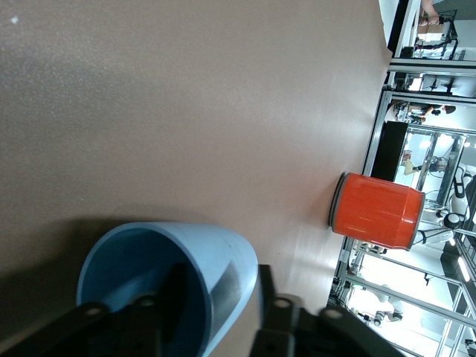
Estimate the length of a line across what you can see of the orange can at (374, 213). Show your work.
True span: about 16.5 cm
Edges: (367, 241), (384, 180)
Span in the image = sqrt((384 - 367)^2 + (241 - 180)^2) = 63 px
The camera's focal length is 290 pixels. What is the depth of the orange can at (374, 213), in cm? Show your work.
Distance from the camera = focal length * true span / span in the image = 290 * 16.5 / 63 = 76.0 cm
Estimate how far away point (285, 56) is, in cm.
31.1
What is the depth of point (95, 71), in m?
0.132
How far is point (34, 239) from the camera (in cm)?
12.6
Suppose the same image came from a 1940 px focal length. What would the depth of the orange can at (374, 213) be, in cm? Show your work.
Distance from the camera = focal length * true span / span in the image = 1940 * 16.5 / 63 = 508.1 cm
